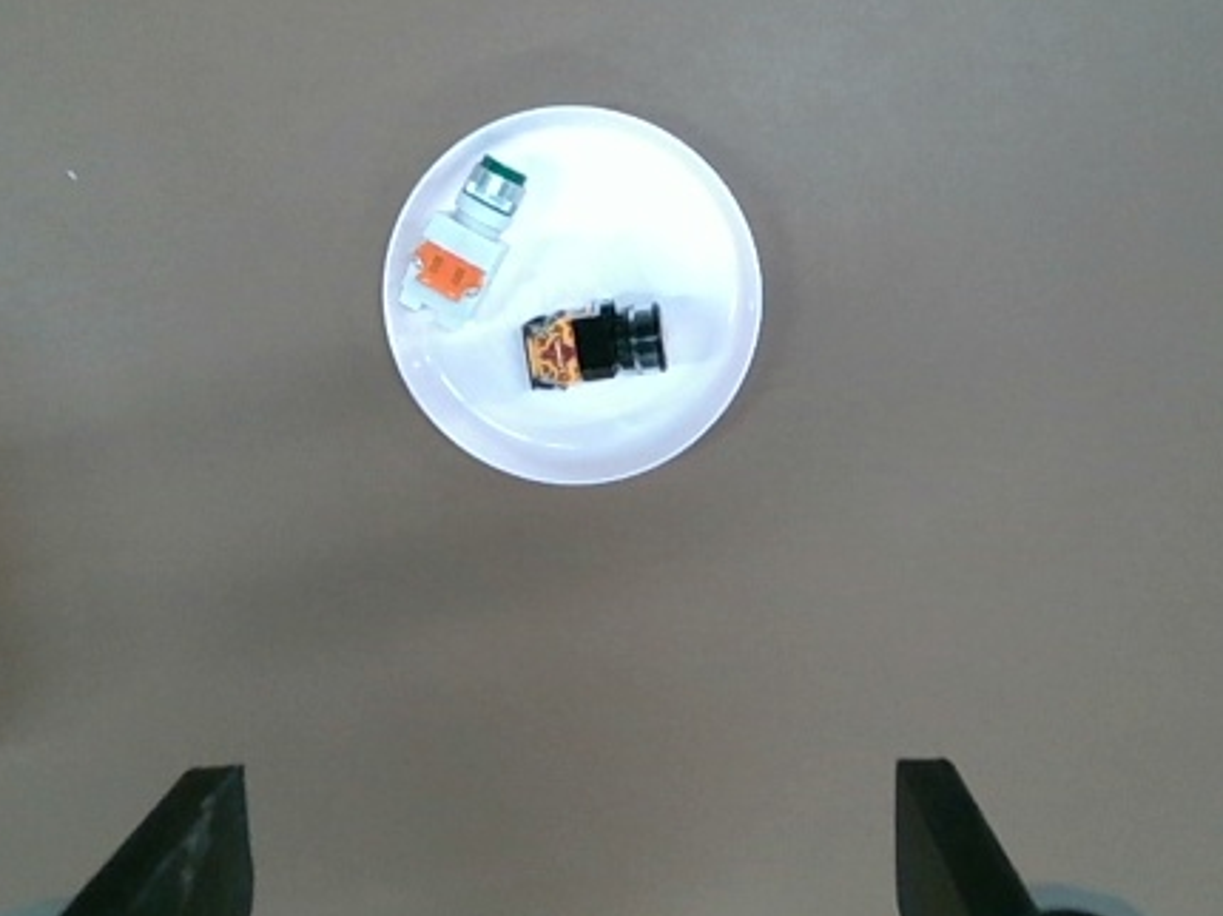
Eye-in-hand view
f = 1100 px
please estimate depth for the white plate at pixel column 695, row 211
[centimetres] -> about 53.5 cm
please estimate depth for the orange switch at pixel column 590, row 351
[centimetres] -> about 52.8 cm
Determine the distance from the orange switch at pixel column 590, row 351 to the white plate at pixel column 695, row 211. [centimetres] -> about 8.5 cm
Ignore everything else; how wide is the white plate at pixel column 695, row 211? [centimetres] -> about 18.5 cm
